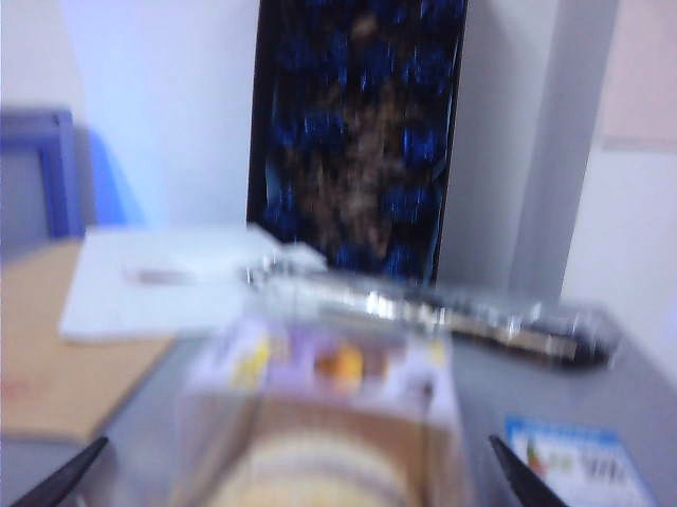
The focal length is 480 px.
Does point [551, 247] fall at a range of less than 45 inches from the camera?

yes

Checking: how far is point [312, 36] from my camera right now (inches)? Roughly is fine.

21 inches

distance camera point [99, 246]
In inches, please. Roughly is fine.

15 inches

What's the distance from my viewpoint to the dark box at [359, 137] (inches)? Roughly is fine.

21 inches

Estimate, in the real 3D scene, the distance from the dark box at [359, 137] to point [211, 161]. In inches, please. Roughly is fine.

9 inches

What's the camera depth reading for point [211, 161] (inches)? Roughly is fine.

26 inches

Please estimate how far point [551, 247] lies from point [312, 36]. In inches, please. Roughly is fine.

13 inches

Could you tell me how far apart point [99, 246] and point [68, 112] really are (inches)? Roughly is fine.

14 inches

